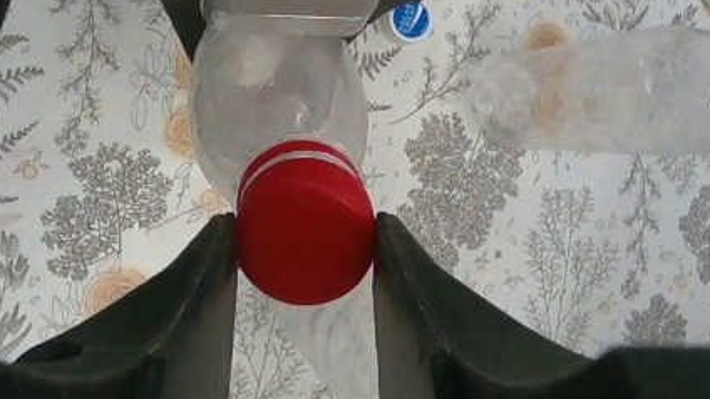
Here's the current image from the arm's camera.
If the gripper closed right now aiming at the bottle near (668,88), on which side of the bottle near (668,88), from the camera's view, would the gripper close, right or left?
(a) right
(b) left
b
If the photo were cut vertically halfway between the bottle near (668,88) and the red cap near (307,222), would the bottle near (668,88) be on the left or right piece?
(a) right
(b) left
a
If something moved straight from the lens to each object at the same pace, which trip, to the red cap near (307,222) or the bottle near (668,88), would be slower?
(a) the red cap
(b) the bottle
b
